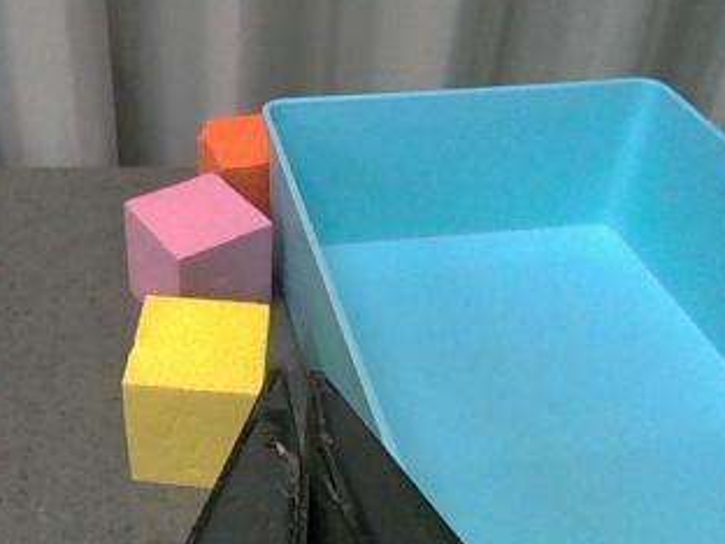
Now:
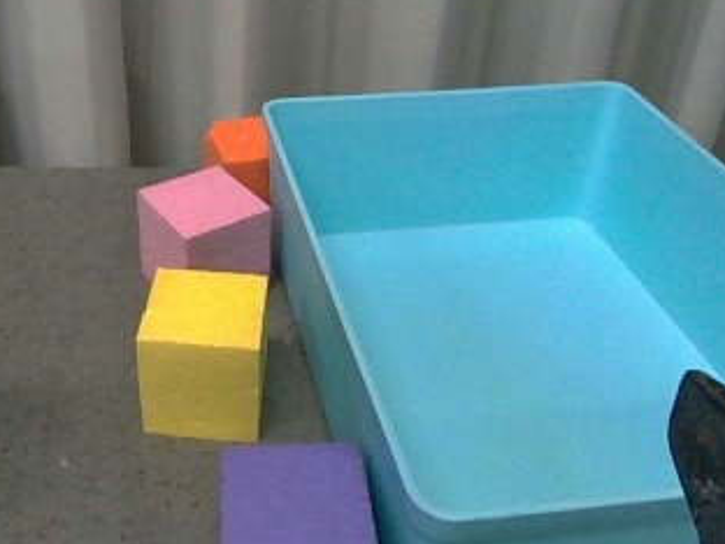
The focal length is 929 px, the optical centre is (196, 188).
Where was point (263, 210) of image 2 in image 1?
[263, 224]
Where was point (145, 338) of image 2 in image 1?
[133, 381]
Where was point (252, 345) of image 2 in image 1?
[253, 389]
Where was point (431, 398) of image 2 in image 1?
[450, 437]
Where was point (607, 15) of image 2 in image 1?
[636, 2]
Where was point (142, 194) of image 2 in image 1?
[130, 206]
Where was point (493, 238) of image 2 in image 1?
[512, 247]
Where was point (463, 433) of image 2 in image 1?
[487, 479]
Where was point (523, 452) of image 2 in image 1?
[555, 501]
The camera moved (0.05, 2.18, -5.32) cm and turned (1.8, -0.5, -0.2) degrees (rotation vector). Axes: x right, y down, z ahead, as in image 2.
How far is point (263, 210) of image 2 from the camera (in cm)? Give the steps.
Match in image 1: (263, 224)
Lens distortion: small
Corrected for the turn = (263, 224) rotated by (-1.8, 0.5, 0.2) degrees = (271, 254)
Shift in y = 254 - 210 = 44 px
Pixels from centre = 254 - 188 = 66 px
Depth = (focal length * move down - pixels from centre * move ahead) / shift = (929 * 2.18 - 66 * (-5.32)) / 44 = (2025.22 - (-351.12)) / 44 = 2376.34 / 44 = 54.0 cm
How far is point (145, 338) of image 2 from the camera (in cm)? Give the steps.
Match in image 1: (133, 381)
Lens distortion: small
Corrected for the turn = (133, 381) rotated by (-1.8, 0.5, 0.2) degrees = (140, 411)
Shift in y = 411 - 338 = 73 px
Pixels from centre = 411 - 188 = 223 px
Depth = (focal length * move down - pixels from centre * move ahead) / shift = (929 * 2.18 - 223 * (-5.32)) / 73 = (2025.22 - (-1186.36)) / 73 = 3211.58 / 73 = 44.0 cm
